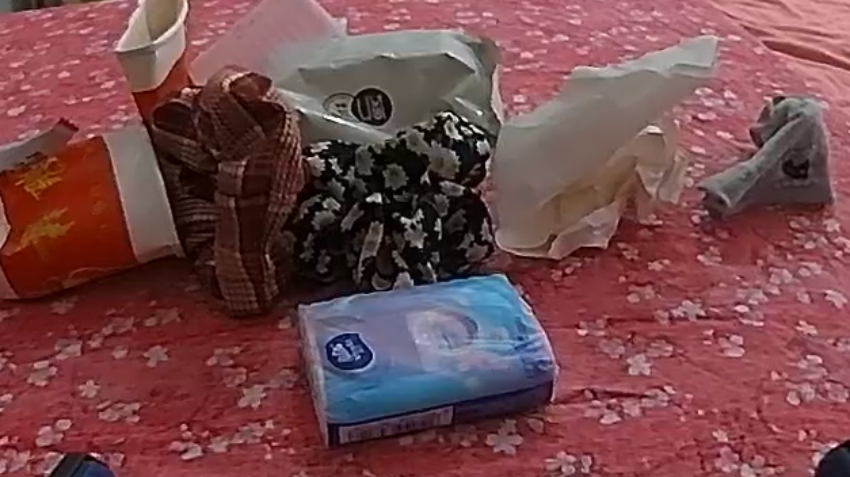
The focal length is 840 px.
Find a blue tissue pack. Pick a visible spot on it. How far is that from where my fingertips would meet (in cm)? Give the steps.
Where the fingertips would meet: at (469, 438), depth ≈ 13.1 cm
Blue tissue pack: at (427, 357), depth ≈ 25.0 cm
Ahead = object depth - fingertip depth = 25.0 - 13.1 = 11.9 cm
Right of the fingertips ≈ -1.3 cm
Down from the fingertips ≈ 0.6 cm
Total distance = √(ahead² + right² + down²) = √(11.9² + (-1.3)² + 0.6²) = 12.0 cm
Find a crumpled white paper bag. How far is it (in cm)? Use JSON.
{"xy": [597, 151], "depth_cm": 31.4}
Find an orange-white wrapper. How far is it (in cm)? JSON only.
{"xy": [61, 218], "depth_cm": 28.2}
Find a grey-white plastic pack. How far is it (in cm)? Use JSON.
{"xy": [387, 83], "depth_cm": 35.3}
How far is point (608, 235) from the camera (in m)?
0.334
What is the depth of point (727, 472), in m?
0.237
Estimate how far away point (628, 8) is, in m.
0.606
